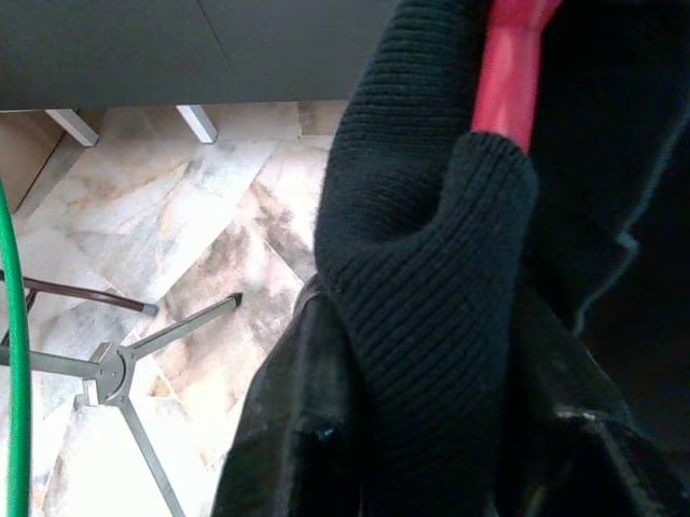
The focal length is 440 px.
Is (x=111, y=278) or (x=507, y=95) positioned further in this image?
(x=111, y=278)

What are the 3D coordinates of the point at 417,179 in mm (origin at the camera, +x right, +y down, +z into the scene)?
(12, -12, 70)

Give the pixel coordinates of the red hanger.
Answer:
[512, 64]

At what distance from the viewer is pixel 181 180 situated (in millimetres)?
1158

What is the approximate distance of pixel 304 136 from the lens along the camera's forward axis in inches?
44.80

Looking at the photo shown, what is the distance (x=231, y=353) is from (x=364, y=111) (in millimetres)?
894

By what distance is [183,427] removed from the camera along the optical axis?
2.794 ft

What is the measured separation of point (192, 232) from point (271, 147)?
0.301m

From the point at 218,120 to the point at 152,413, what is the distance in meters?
0.790

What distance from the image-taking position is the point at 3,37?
2.797ft

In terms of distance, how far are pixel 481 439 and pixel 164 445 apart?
937 millimetres

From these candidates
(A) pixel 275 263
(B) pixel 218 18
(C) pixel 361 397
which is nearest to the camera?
(C) pixel 361 397

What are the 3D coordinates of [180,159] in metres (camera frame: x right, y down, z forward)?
(-0.455, -0.255, 1.195)

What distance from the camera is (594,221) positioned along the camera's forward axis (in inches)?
3.37

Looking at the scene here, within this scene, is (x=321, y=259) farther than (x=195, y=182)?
No

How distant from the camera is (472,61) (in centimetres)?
7.1

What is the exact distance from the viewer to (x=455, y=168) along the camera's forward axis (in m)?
0.063

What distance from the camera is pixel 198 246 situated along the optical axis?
104.7cm
